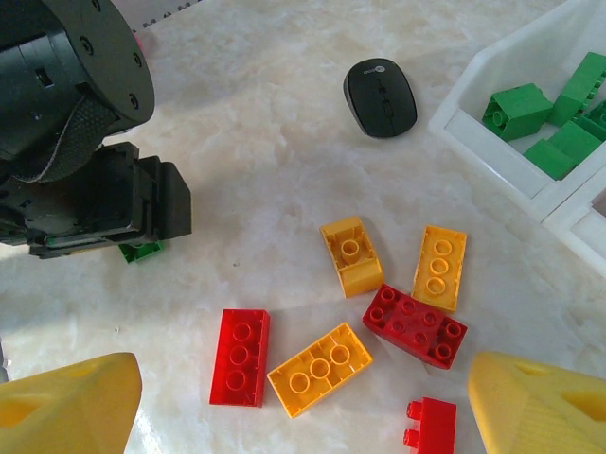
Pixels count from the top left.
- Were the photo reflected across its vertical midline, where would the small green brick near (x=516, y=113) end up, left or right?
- Left.
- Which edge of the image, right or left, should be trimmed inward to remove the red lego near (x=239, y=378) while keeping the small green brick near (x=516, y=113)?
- Left.
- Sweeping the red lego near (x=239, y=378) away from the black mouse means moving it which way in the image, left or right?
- Left.
